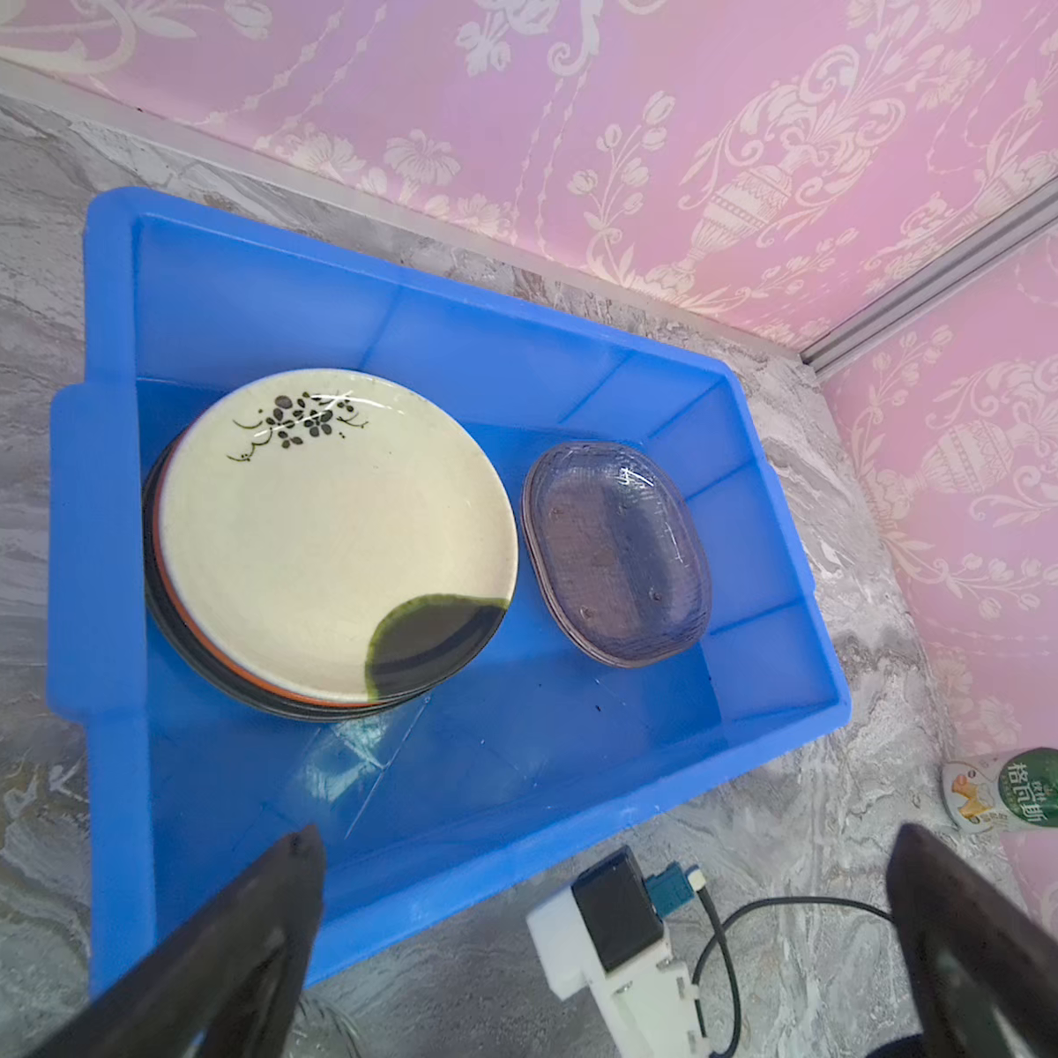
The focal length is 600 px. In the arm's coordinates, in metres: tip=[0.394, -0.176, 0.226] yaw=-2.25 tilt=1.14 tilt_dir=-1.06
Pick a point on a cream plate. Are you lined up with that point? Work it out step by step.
Cream plate: at (332, 534)
Going straight down, the gripper lands at: (265, 889)
Gap right in the picture ≈ -0.014 m, after correcting for the viewing angle (in raw pixels, the point is right of the landing spot)
Gap up in the picture ≈ 0.132 m
Picture right, in the arm's axes = (cos(yaw), sin(yaw)) = (cos(-2.25), sin(-2.25)) = (-0.628, -0.778)
Picture up, in the arm's axes = (-sin(yaw), cos(yaw)) = (0.778, -0.628)
Move = gap right × picture right + gap up × picture up = -0.014 × (-0.628, -0.778) + 0.132 × (0.778, -0.628) = (0.111, -0.072) m
Goal = tip + move = (0.394, -0.176) + (0.111, -0.072) = (0.505, -0.248) m
Distance to move = √(0.111² + (-0.072)²) = 0.132 m
Lined up (within 0.02 m)? 0.132 ≥ 0.02, so no
